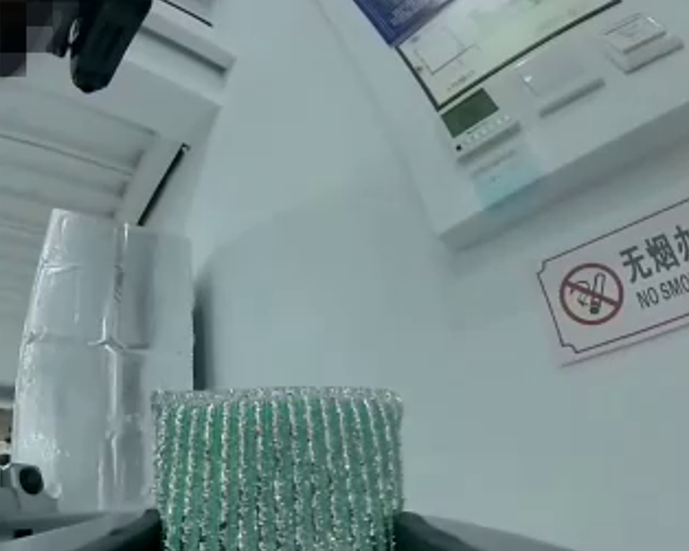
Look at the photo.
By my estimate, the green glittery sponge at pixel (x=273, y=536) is 7 cm from the camera.
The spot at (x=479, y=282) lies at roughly 41 cm from the camera.
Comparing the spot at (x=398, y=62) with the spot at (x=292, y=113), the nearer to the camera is the spot at (x=398, y=62).
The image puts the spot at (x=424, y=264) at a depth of 47 cm.
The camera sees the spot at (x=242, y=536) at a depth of 7 cm.
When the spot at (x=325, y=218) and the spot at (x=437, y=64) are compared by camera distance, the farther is the spot at (x=325, y=218).
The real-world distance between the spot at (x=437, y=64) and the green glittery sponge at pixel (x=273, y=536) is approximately 61 cm.
